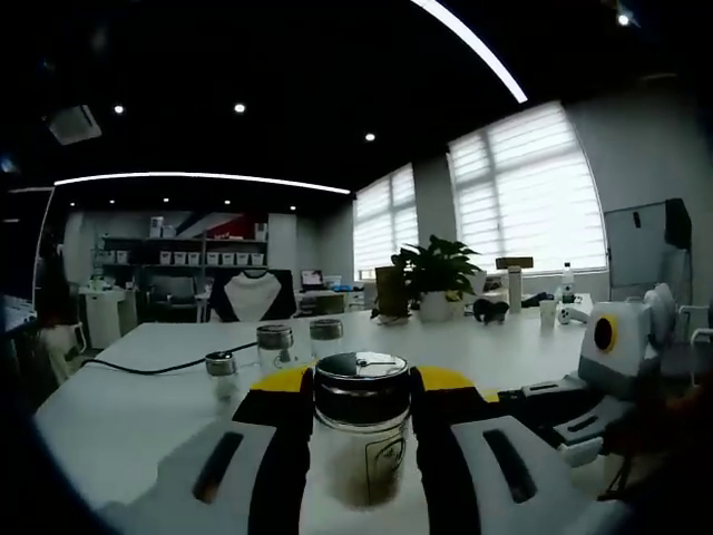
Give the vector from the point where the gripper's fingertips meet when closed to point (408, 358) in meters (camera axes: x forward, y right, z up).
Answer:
(0.396, 0.108, -0.171)

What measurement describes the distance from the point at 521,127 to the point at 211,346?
120.54 inches

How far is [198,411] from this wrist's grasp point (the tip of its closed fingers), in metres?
0.305

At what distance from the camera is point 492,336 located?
62.6 cm

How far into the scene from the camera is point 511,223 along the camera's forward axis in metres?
2.079

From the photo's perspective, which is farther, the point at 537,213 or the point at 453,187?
the point at 453,187

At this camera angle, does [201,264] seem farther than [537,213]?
Yes

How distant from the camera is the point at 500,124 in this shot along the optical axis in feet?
6.651

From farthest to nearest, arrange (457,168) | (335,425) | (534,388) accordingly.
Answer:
(457,168), (534,388), (335,425)

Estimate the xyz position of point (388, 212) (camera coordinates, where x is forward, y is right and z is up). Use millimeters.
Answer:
(3779, 399, 862)

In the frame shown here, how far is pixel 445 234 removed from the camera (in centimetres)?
276.9

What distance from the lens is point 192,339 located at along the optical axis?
1.914 feet

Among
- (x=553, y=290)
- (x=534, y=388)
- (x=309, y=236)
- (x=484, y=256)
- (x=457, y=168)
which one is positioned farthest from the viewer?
(x=309, y=236)

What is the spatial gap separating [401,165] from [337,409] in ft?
12.232

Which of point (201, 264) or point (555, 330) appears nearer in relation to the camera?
point (555, 330)

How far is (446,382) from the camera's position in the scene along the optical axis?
81mm

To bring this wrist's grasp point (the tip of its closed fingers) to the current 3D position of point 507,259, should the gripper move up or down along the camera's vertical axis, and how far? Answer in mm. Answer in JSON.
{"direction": "up", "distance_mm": 94}

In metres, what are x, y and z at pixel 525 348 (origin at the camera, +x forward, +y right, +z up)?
(0.458, 0.403, -0.209)

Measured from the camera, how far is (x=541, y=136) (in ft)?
5.352

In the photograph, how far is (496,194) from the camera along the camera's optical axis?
7.250 feet

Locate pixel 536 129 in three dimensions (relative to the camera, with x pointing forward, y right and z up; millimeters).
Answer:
(1668, 1829, 1430)

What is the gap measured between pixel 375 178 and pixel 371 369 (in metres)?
4.147

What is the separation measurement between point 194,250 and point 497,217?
534.4cm

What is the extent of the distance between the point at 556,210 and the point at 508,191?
59.7 centimetres

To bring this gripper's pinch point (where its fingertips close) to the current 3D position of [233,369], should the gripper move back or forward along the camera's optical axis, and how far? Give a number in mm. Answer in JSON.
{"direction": "forward", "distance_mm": 131}

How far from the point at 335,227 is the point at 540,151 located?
14.204ft

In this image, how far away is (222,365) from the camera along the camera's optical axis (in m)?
0.243
